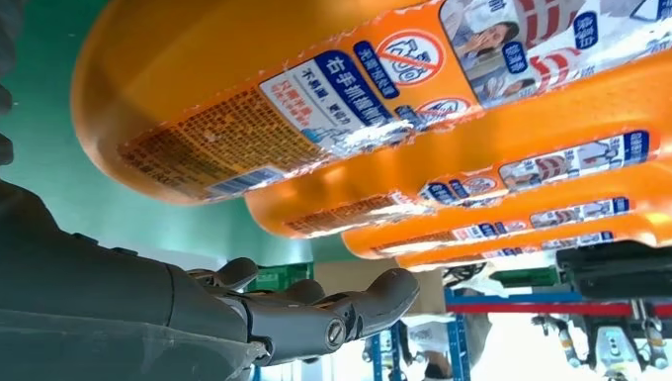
farther one between pixel (567, 100) and pixel (585, 199) - Pixel (585, 199)
distance camera to pixel (467, 236) - 12.0 inches
farther target (pixel (660, 90), pixel (355, 273)) - Pixel (355, 273)
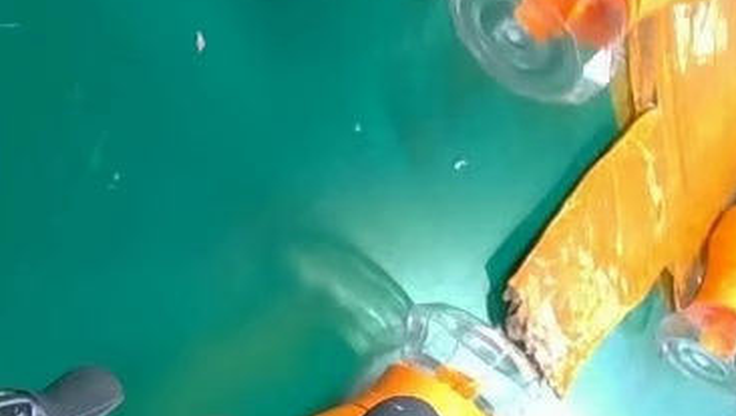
farther one between pixel (314, 45) and pixel (529, 244) - Pixel (529, 244)
distance camera to pixel (252, 1) - 10.9 inches
farther target (pixel (576, 205), pixel (21, 127)) - Pixel (576, 205)
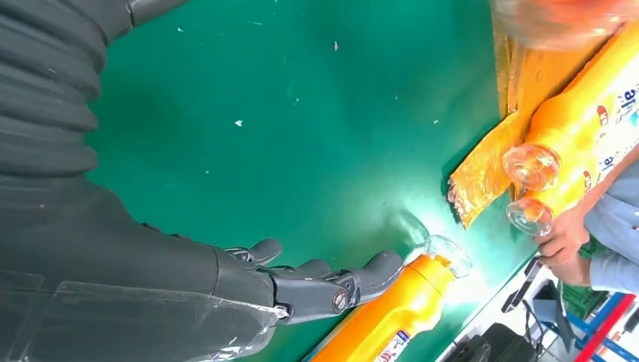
farther one between pixel (233, 130) and pixel (553, 56) - Pixel (553, 56)
distance camera to pixel (569, 124) - 15.7 inches
farther target (pixel (373, 249), pixel (458, 26)) - Pixel (373, 249)
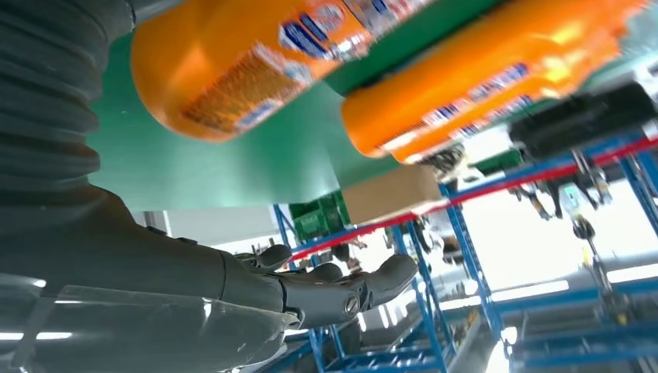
farther one between pixel (400, 62) and pixel (561, 15) - Pixel (400, 62)
